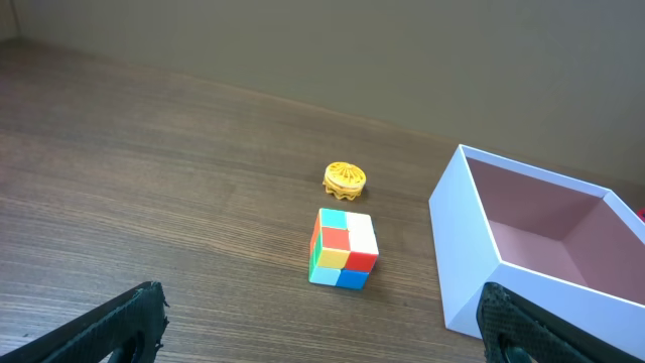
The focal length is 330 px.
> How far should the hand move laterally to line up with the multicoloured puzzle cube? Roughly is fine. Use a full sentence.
The left/right gap between the gripper fingers and the multicoloured puzzle cube measures 18 millimetres to the right.
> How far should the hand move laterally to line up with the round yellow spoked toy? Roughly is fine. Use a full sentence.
The left/right gap between the gripper fingers and the round yellow spoked toy measures 26 millimetres to the right.
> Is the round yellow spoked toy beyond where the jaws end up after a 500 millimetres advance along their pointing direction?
no
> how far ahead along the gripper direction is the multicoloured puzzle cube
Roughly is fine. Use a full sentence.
The approach depth from the fingertips to the multicoloured puzzle cube is about 148 millimetres.
